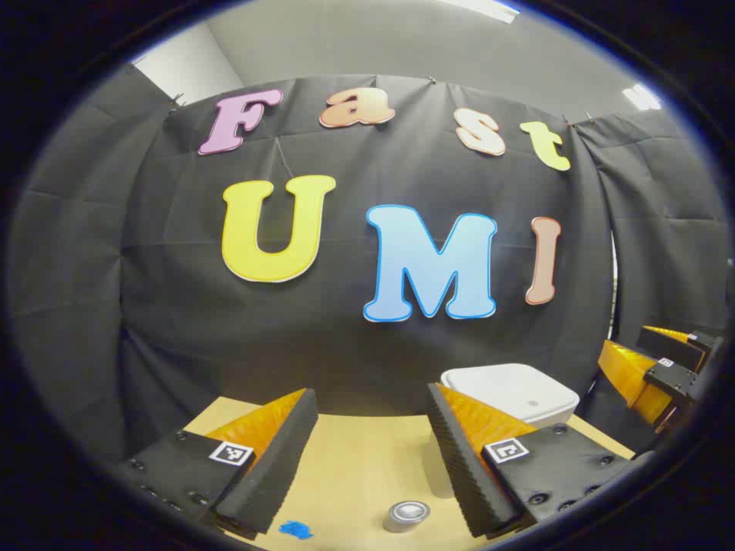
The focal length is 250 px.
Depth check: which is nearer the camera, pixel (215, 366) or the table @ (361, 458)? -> the table @ (361, 458)
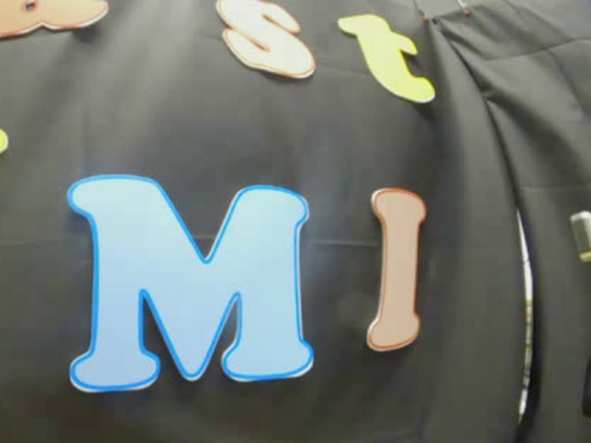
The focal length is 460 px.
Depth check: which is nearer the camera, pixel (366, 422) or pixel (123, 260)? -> pixel (123, 260)
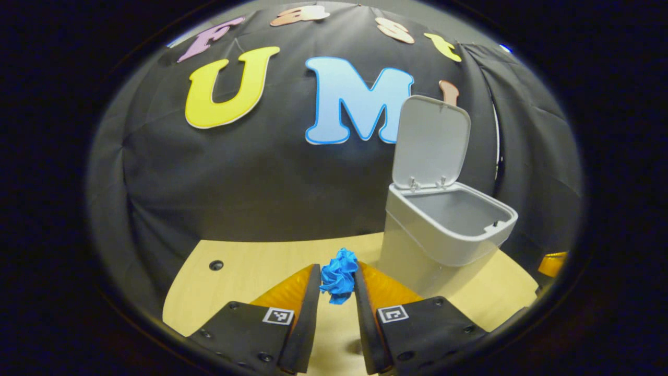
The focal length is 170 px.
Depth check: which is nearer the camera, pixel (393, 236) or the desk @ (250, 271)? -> pixel (393, 236)
